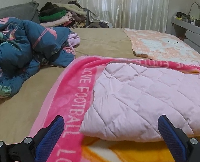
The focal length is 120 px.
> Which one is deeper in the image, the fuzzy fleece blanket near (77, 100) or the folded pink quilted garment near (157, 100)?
The fuzzy fleece blanket
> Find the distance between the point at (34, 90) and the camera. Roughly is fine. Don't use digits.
Fifty-one centimetres
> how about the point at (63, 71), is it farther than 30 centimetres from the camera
Yes
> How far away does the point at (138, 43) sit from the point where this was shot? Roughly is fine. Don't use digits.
Ninety-four centimetres
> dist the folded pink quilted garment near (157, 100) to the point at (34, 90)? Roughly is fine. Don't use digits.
Fifty-four centimetres
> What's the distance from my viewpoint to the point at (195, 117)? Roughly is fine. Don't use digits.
Twenty-one centimetres
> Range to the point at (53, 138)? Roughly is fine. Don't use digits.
Nine centimetres
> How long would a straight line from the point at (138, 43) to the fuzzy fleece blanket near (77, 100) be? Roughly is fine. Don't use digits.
Seventy-seven centimetres
